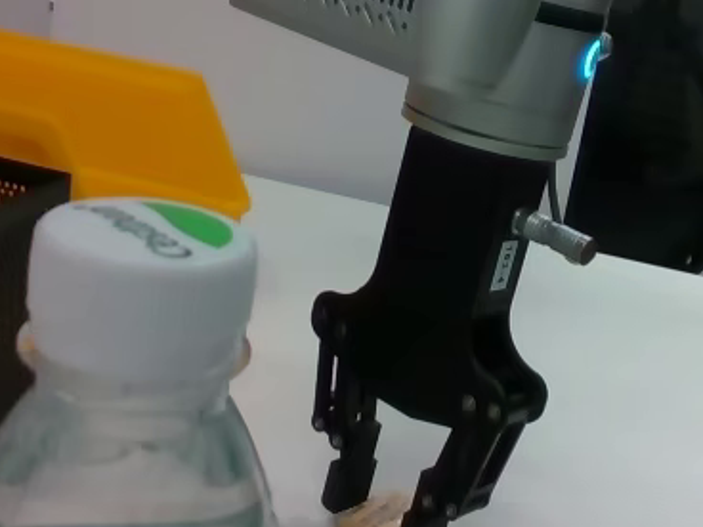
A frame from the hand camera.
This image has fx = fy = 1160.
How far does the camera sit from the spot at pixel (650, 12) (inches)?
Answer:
Somewhere near 77.9 in.
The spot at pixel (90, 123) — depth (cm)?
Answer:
It's about 59.0 cm away.
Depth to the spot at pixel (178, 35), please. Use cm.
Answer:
Depth: 85.1 cm.
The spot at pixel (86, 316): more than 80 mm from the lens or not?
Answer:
yep
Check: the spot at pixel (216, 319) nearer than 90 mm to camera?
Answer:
nope
